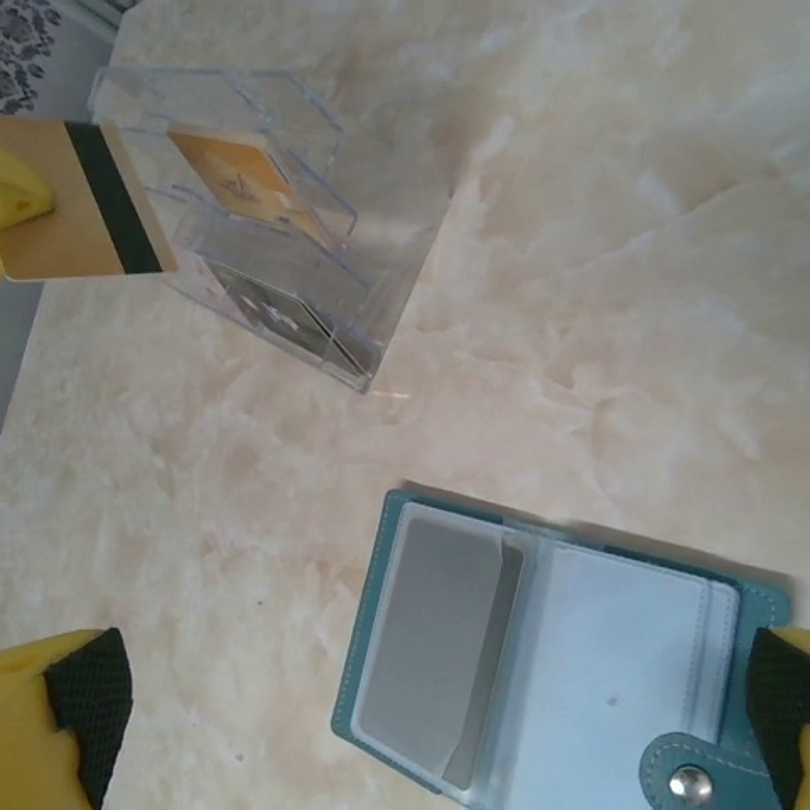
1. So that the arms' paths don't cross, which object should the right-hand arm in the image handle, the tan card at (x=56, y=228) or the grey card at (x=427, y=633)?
The grey card
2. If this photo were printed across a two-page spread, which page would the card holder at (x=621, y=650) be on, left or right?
Right
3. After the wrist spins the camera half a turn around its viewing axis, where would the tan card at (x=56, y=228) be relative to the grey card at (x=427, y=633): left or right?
Right
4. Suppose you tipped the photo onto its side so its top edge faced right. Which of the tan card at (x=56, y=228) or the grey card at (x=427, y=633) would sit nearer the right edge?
The tan card
